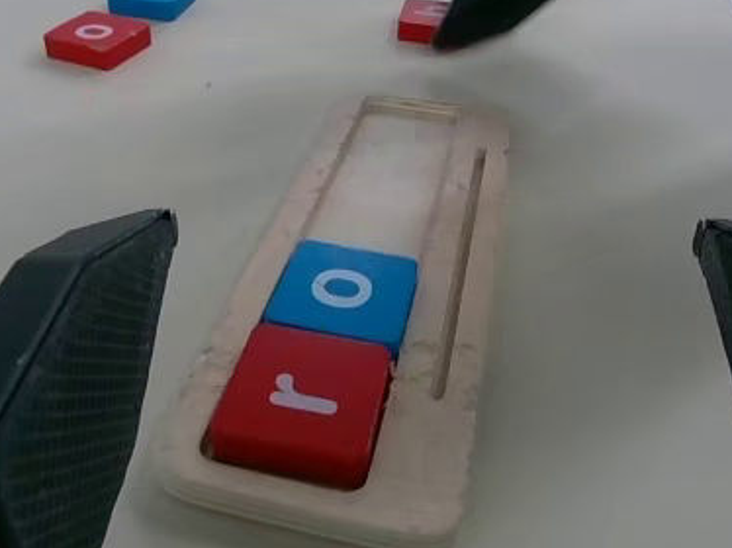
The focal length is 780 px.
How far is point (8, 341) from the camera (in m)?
0.07
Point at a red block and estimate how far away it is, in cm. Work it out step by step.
Location: (298, 410)
Edge pixels: (226, 388), (378, 420)
Apparent size = √((378 - 226)² + (420 - 388)²) = 155 px
Real size ≈ 3.2 cm
Depth = focal length × real size / apparent size = 780 × 3.2 / 155 = 16.1 cm
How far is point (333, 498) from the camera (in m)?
0.15
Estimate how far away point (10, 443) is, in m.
0.06
